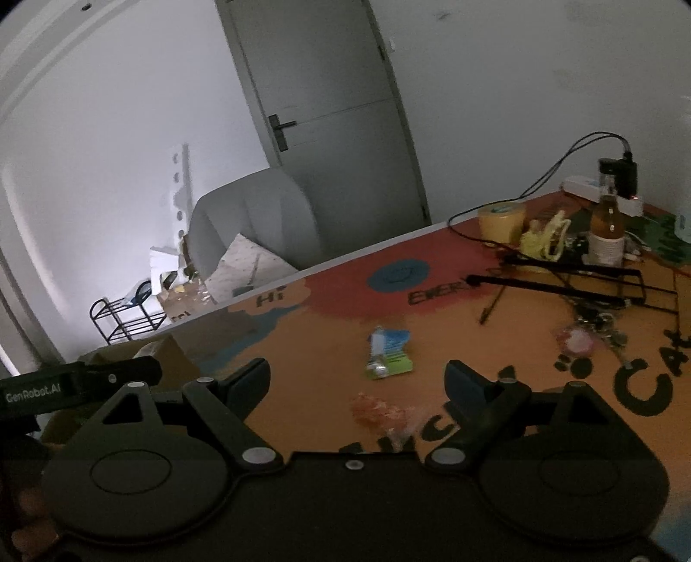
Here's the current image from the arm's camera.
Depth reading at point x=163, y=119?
around 1.54 meters
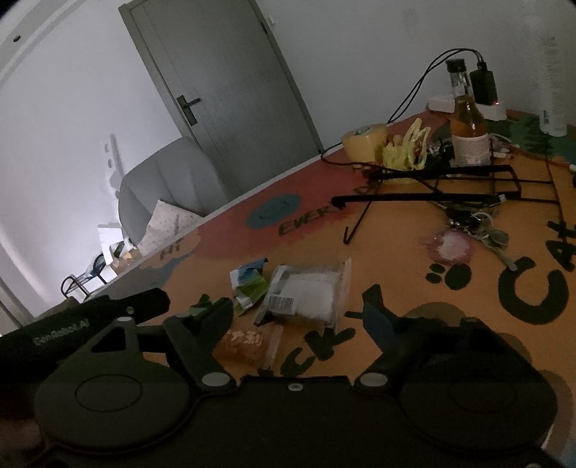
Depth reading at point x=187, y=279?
around 0.37 meters
